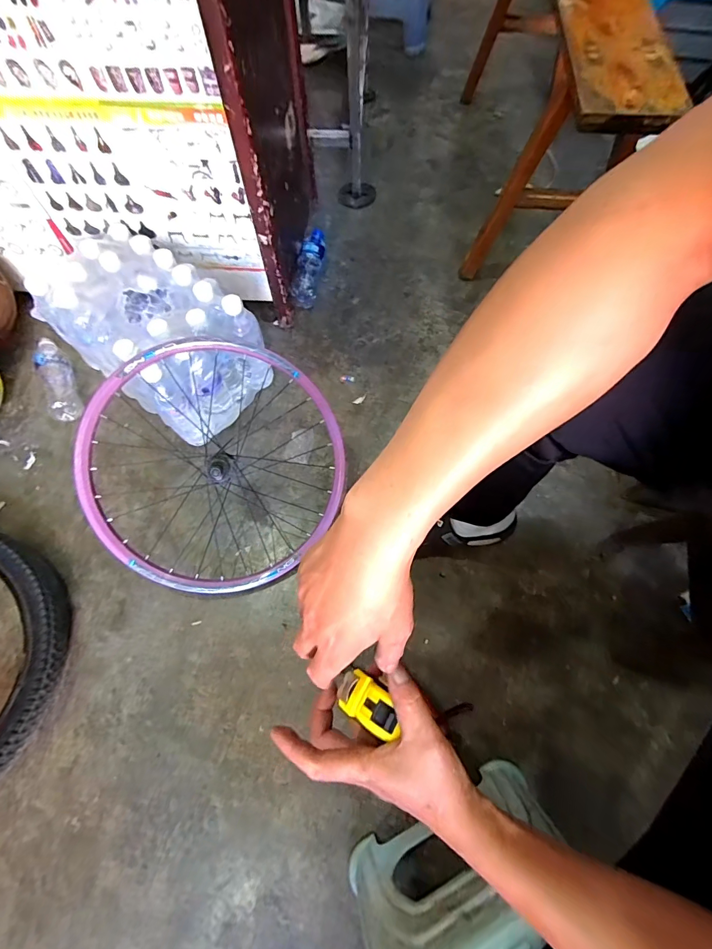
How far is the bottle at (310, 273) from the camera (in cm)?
96.0
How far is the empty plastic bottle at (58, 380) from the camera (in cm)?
84.0
